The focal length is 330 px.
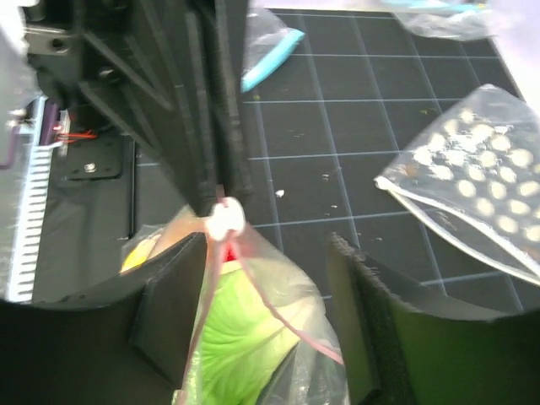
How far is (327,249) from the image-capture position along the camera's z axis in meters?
0.447

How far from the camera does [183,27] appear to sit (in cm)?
10.4

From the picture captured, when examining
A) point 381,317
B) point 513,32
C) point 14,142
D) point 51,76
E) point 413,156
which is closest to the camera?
point 381,317

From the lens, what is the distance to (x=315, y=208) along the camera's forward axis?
1.537ft

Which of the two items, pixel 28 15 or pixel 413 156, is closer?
pixel 28 15

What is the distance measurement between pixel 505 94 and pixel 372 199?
28.4cm

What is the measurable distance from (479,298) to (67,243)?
54.4 centimetres

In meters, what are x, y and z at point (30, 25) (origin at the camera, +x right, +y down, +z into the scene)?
(-0.090, -0.066, 0.123)

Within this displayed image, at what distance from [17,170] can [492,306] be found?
0.660m

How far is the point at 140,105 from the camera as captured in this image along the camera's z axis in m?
0.133

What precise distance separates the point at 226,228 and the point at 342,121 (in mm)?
460

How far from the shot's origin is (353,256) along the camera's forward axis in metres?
0.110

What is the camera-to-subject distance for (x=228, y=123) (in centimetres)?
11.6

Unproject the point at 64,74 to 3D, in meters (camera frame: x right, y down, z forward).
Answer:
(-0.214, -0.132, 0.339)

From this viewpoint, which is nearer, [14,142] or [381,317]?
[381,317]

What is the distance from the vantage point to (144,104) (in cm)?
13.0

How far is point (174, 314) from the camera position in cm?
9.8

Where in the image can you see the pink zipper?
(277, 312)

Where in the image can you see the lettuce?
[245, 337]
